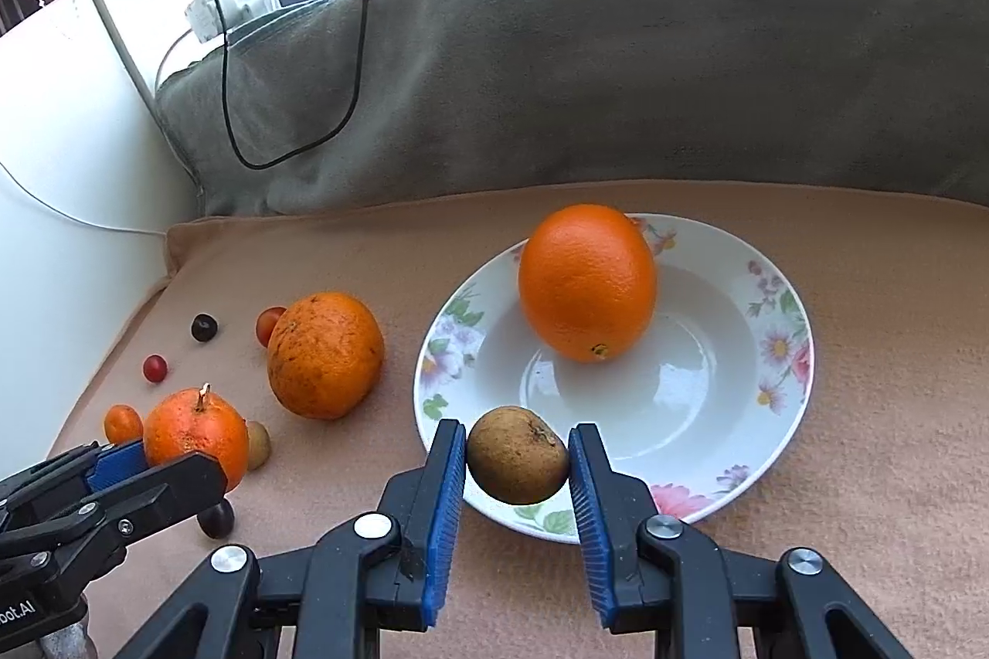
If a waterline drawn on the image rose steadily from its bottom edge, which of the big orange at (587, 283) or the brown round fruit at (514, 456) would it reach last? the big orange
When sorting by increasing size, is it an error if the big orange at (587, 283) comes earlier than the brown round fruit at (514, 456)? yes
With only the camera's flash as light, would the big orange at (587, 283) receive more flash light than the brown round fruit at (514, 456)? no
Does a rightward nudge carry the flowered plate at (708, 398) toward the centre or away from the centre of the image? away from the centre
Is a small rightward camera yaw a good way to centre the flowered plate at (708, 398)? yes
